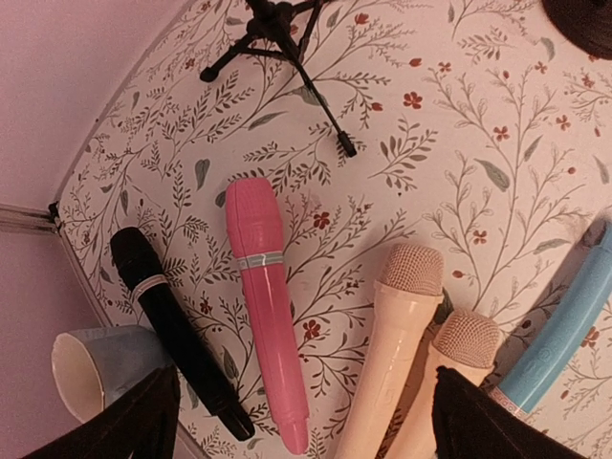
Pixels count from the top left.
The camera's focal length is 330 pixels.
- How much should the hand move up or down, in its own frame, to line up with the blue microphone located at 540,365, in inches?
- down 2.9 inches
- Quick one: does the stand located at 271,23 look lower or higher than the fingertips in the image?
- higher
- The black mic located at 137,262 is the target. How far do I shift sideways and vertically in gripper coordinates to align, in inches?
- left 6.3 inches / down 2.6 inches
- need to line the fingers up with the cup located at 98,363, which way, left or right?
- left
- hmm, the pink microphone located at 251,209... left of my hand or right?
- left
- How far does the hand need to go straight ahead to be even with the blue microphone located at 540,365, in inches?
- 1.9 inches
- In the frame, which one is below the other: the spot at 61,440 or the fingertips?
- the spot at 61,440
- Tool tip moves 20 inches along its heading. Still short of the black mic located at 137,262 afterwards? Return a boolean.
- false
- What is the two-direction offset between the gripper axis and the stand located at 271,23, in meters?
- left 0.025 meters / up 0.133 meters
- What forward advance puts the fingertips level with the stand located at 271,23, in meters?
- 0.198 meters
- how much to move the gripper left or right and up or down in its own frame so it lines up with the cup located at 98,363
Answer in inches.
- left 6.2 inches / down 3.7 inches
